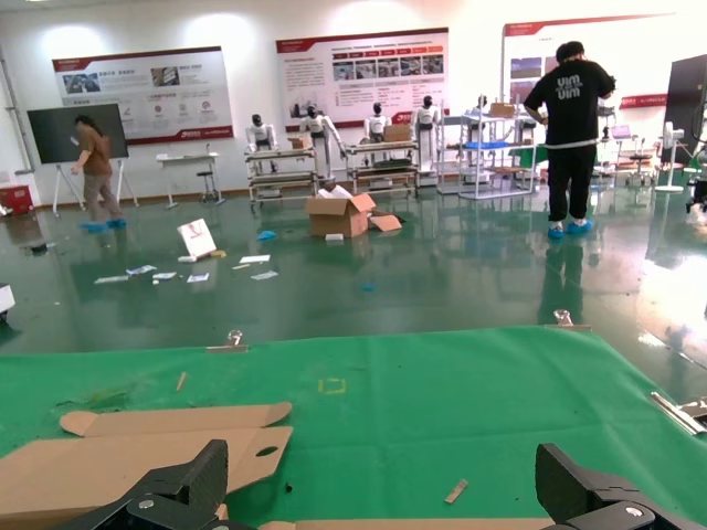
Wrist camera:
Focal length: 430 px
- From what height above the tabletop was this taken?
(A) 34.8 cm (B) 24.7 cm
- (A)
